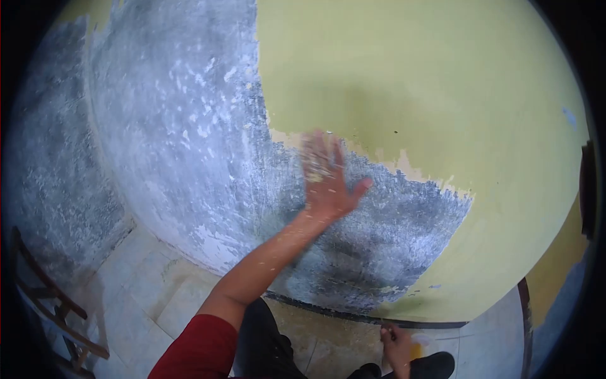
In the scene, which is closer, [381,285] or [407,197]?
[407,197]

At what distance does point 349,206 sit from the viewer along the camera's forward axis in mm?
341

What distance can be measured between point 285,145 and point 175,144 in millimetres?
344

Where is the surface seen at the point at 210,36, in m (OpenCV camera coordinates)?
(-0.175, -0.303, 0.261)

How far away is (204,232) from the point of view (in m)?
0.673

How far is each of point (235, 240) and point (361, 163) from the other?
49.6 centimetres

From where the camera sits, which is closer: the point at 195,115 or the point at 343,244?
the point at 195,115

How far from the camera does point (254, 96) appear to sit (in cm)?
31.7

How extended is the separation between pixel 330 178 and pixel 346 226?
0.142 m

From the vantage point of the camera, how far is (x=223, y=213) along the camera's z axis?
21.92 inches

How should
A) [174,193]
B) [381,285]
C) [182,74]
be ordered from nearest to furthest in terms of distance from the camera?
1. [182,74]
2. [381,285]
3. [174,193]

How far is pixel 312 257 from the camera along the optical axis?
20.87 inches

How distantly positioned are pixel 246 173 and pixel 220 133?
110mm

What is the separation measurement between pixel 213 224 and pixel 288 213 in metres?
0.314

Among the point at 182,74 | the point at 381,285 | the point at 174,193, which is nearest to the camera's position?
the point at 182,74

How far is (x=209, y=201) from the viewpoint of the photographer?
54.6 centimetres

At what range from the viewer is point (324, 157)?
33.9cm

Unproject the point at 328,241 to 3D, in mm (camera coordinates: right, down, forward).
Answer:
(73, 128, 468)

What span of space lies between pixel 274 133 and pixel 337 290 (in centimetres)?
54.1

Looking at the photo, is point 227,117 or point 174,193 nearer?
point 227,117

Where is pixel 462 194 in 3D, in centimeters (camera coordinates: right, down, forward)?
(31.7, 0.8, 27.7)

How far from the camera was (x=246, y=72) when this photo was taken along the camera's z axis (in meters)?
0.294

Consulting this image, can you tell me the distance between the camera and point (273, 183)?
422 mm
